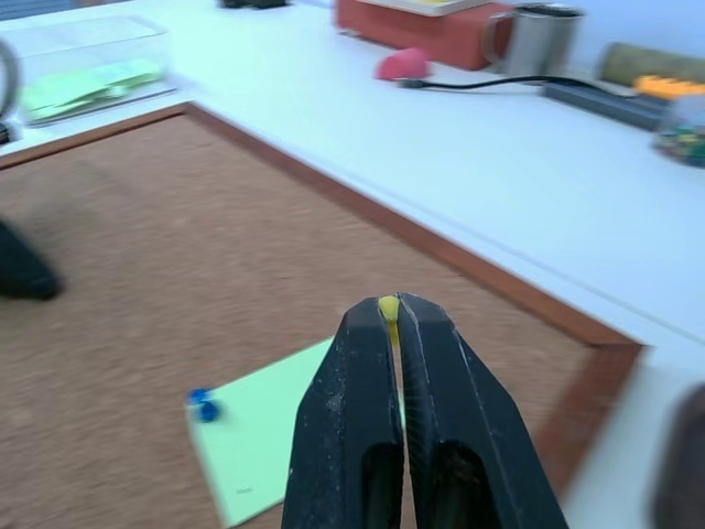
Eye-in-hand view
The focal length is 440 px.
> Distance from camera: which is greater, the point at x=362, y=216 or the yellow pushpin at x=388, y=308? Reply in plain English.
As for the point at x=362, y=216 and the yellow pushpin at x=388, y=308, the farther away is the point at x=362, y=216.
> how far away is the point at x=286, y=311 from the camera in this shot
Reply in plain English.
The estimated depth of the point at x=286, y=311 from the camera is 20.8cm.
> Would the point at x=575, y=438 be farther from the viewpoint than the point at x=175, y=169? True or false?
False.
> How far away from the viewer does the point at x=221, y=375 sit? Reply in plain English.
The camera sees the point at x=221, y=375 at a depth of 18.0cm.
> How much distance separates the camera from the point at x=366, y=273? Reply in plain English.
Looking through the camera, the point at x=366, y=273 is about 22.9cm away.
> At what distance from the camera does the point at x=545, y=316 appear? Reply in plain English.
From the viewpoint of this photo, the point at x=545, y=316 is 20.5cm away.
